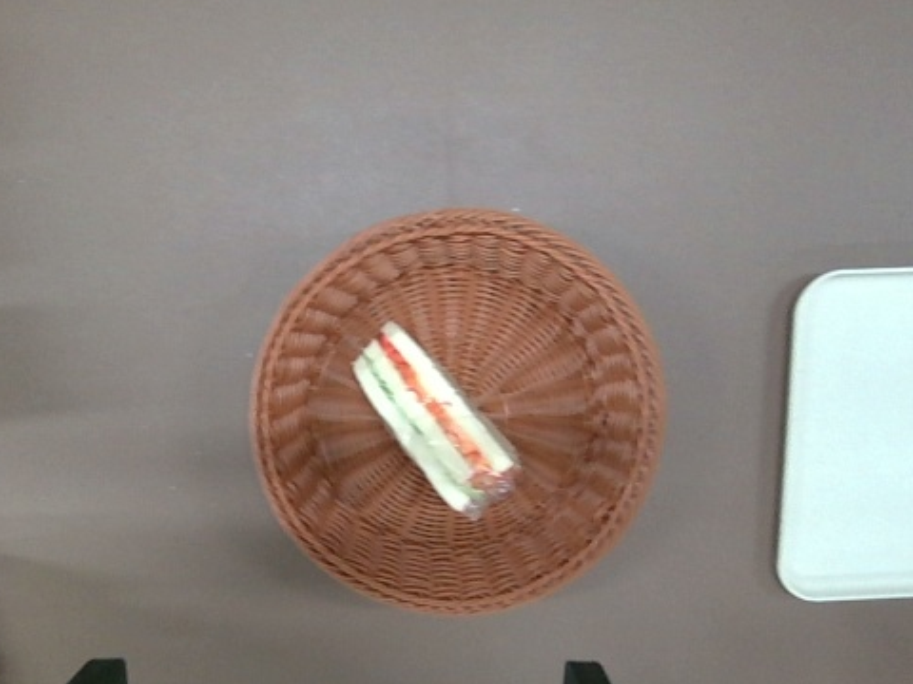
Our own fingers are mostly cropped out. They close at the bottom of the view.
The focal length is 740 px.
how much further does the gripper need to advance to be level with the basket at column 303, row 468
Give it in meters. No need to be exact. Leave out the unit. 0.40
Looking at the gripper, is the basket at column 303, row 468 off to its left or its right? left
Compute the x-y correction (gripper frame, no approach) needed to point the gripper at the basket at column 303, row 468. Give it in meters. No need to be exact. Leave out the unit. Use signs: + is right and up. [-0.06, -0.04]
